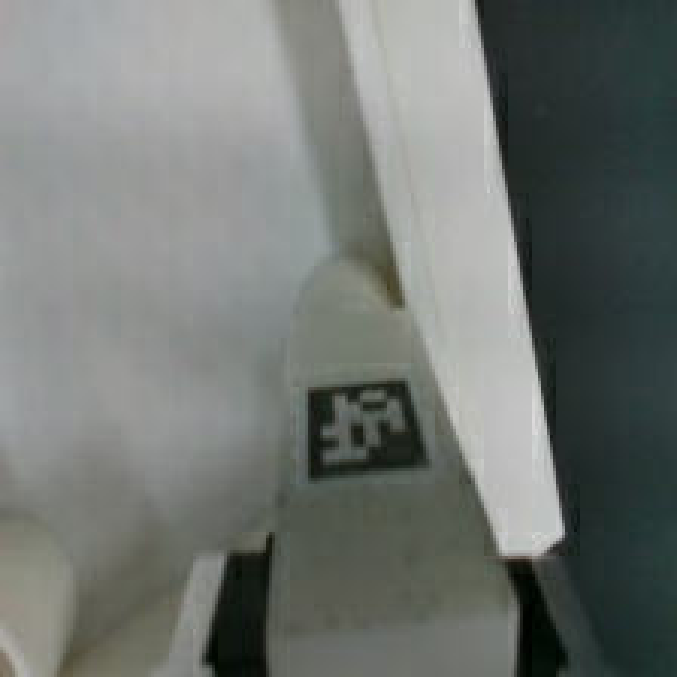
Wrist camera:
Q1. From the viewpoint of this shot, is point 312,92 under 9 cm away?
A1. No

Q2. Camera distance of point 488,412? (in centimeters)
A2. 12.5 cm from the camera.

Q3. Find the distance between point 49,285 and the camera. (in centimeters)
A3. That's 13.9 cm.

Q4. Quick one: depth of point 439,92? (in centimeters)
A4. Around 10.9 cm.

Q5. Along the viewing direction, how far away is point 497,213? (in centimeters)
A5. It's roughly 11.5 cm from the lens.

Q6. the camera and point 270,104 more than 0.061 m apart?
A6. Yes

